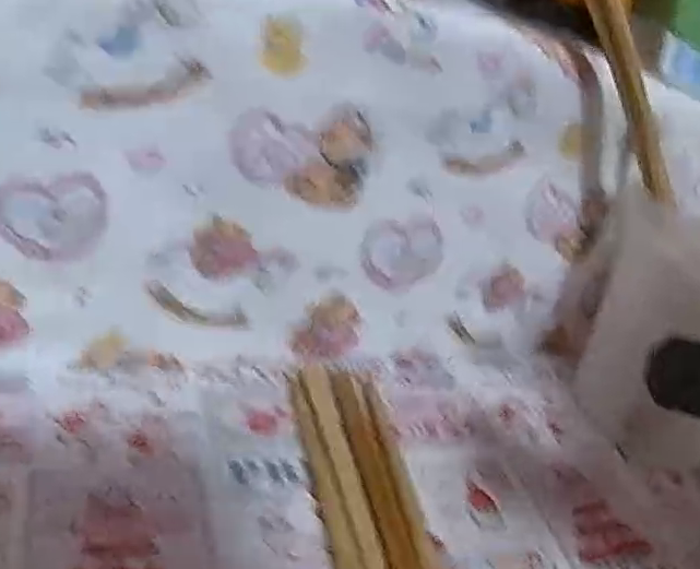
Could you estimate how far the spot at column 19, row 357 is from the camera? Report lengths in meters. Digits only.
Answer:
0.219
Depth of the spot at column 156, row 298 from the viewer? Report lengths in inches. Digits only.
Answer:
9.2
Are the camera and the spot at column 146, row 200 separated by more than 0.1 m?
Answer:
Yes
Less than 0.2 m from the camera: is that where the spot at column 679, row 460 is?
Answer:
No
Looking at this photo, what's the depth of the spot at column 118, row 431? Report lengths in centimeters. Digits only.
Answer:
21.1
